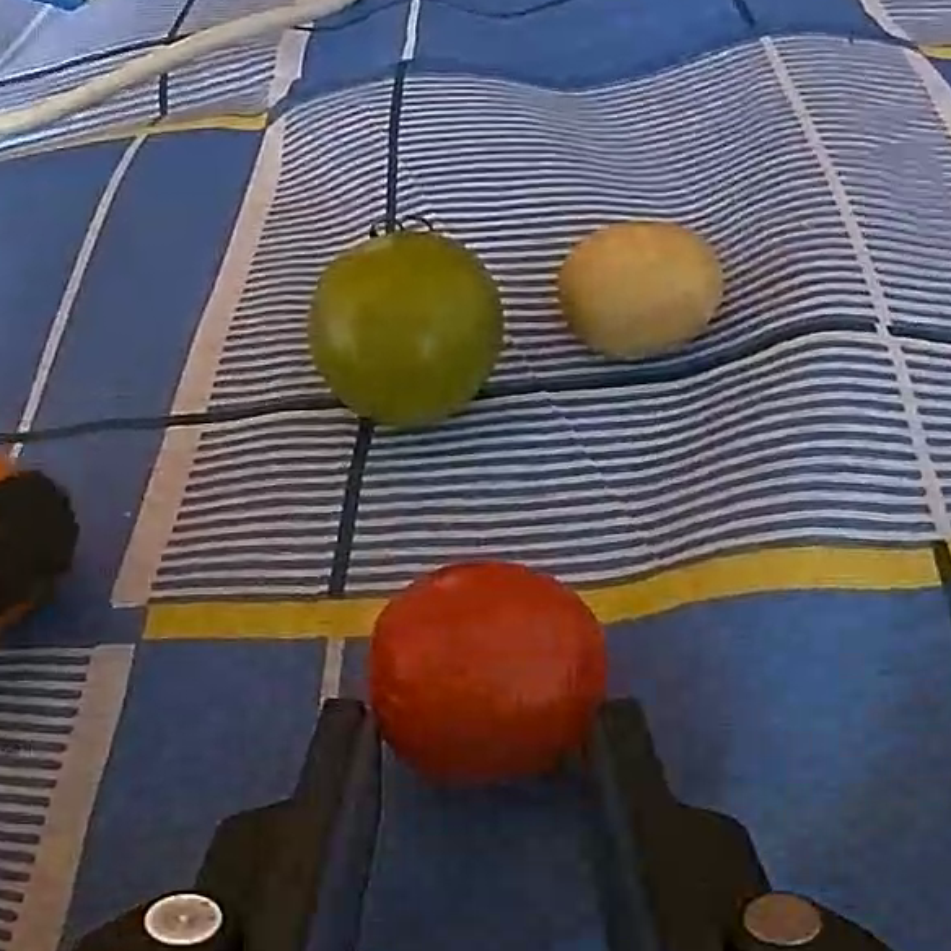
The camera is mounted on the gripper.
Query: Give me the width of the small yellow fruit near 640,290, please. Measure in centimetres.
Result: 2.8 cm.
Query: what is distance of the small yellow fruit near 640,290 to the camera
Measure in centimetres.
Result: 16.5 cm.
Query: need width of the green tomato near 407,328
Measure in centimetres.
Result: 3.3 cm.
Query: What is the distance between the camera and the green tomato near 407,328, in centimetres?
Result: 16.0 cm.
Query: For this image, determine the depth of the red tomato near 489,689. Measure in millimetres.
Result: 114 mm.
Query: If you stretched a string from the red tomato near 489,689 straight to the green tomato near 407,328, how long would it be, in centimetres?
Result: 6.7 cm.
